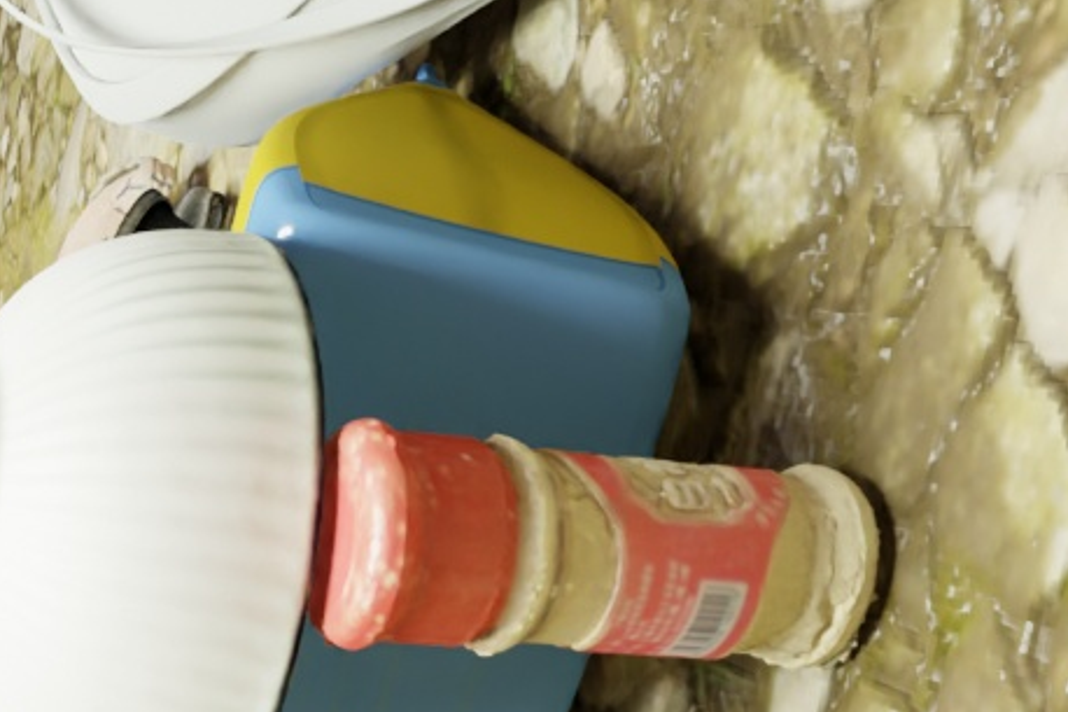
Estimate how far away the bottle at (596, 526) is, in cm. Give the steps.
Opposite edges: (319, 529), (878, 587)
True size ≈ 10.6 cm
Size in pixels = √((878 − 319)² + (587 − 529)²) = 562 px
Focal length ≈ 2140 px
Distance from the camera = focal length × true size / size in pixels = 2140 × 10.6 / 562 = 40.4 cm
